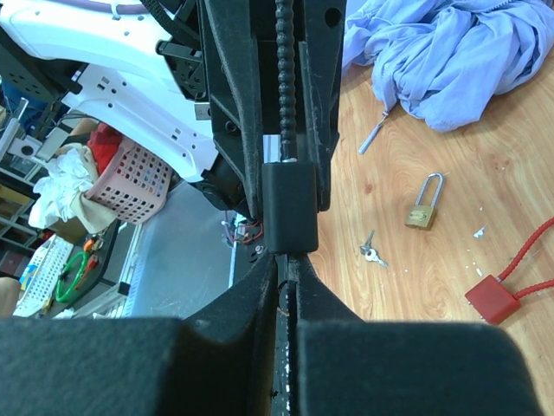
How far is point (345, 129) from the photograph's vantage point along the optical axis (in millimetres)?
620

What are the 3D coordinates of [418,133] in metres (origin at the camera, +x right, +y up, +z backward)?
(0.194, 0.102, -0.495)

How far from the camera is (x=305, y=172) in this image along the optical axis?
0.406ft

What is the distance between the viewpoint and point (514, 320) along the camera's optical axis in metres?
0.306

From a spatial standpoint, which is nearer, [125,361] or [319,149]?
[125,361]

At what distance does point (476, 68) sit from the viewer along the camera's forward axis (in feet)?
1.296

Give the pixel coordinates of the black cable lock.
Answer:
(288,207)

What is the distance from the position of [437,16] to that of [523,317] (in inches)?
15.90

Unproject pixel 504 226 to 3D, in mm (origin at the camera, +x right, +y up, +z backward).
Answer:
(224, -18, -350)

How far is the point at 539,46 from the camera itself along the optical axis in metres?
0.388

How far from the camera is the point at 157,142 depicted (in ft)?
1.669

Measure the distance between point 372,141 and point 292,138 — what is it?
45.8cm

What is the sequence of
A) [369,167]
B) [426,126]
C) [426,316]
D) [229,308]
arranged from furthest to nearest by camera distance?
[369,167], [426,126], [426,316], [229,308]

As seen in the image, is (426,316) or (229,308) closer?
(229,308)

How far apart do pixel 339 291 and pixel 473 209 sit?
7.23 inches

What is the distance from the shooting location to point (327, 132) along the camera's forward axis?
146 millimetres

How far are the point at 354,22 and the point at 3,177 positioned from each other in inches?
176.13

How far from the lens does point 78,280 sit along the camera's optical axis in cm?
129.6
